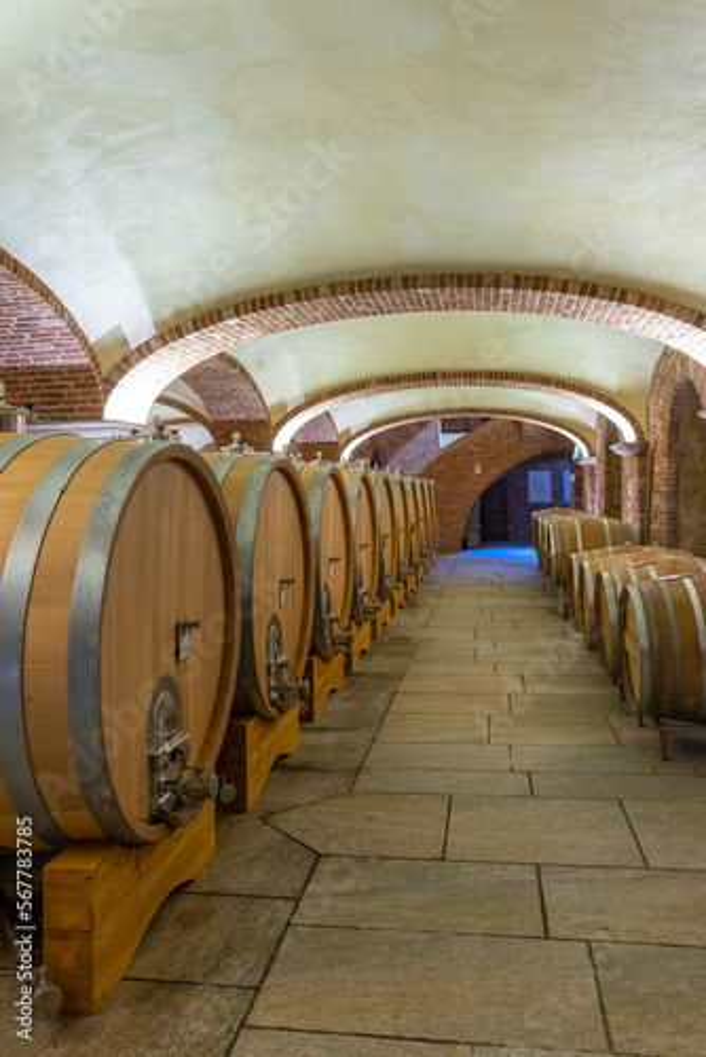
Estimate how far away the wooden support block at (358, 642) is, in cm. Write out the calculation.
Edges: (354, 619), (348, 672)
True size: about 38.7 cm
Size in pixels = sqrt((354 - 348)^2 + (672 - 619)^2) = 53 px
Focal length: about 800 px
Distance from the camera = focal length * true size / size in pixels = 800 * 38.7 / 53 = 584.2 cm
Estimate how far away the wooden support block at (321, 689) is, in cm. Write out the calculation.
Edges: (317, 654), (310, 722)
True size: about 38.3 cm
Size in pixels = sqrt((317 - 310)^2 + (722 - 654)^2) = 68 px
Distance from the camera = focal length * true size / size in pixels = 800 * 38.3 / 68 = 450.6 cm
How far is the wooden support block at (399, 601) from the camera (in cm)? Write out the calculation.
Edges: (396, 583), (396, 613)
True size: about 32.9 cm
Size in pixels = 613 - 583 = 30 px
Distance from the camera = focal length * true size / size in pixels = 800 * 32.9 / 30 = 877.3 cm
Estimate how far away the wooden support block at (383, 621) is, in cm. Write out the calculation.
Edges: (388, 598), (375, 638)
True size: about 37.7 cm
Size in pixels = sqrt((388 - 375)^2 + (638 - 598)^2) = 42 px
Distance from the camera = focal length * true size / size in pixels = 800 * 37.7 / 42 = 718.1 cm
